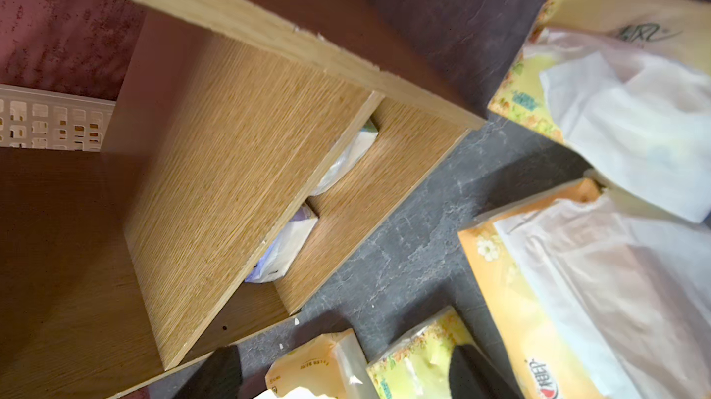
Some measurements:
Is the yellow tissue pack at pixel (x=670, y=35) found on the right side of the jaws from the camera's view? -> Yes.
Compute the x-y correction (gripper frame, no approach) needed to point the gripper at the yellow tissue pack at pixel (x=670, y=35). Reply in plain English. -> It's 17.3 cm right and 7.2 cm up in the gripper's frame.
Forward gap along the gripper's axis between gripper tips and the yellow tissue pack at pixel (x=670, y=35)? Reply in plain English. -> 12.6 cm forward.
